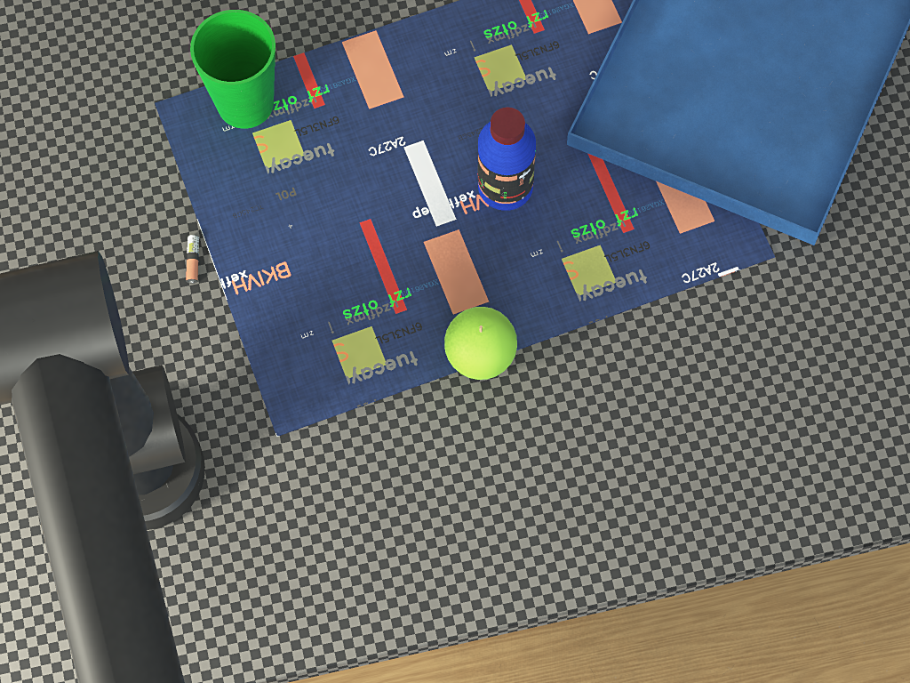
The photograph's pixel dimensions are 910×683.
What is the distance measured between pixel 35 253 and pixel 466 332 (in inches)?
16.16

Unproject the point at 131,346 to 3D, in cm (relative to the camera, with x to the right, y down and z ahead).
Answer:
(-29.0, 0.4, 182.7)

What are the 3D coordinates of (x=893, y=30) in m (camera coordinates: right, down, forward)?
(0.415, -0.294, 1.929)

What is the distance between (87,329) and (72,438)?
0.069 meters

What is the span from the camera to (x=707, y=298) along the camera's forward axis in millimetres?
1839

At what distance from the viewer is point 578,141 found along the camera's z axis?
1877mm

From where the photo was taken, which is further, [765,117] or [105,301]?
[765,117]

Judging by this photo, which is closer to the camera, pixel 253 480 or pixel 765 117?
pixel 253 480

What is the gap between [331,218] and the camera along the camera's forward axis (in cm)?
186.8

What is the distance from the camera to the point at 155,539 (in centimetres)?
176.3

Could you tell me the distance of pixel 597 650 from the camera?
252.4 cm

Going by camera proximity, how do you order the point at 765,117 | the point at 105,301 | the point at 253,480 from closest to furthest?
the point at 105,301 → the point at 253,480 → the point at 765,117

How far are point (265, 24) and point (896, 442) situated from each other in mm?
669

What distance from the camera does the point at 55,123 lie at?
6.258ft

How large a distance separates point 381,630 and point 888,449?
1.542ft

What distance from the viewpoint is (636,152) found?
1.886 metres

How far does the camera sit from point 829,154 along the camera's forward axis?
188.3 centimetres

